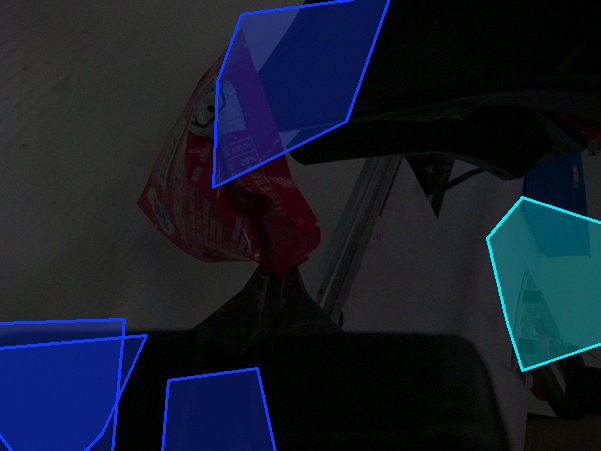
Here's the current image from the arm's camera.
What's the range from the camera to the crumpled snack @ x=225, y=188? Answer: 0.122 m.
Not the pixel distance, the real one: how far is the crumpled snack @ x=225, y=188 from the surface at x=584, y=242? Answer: 0.888 m.
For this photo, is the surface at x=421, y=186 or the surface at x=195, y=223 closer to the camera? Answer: The surface at x=195, y=223.
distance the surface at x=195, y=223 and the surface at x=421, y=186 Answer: 0.377 m.
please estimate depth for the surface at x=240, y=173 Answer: 0.117 m.
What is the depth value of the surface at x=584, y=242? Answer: 0.753 m.
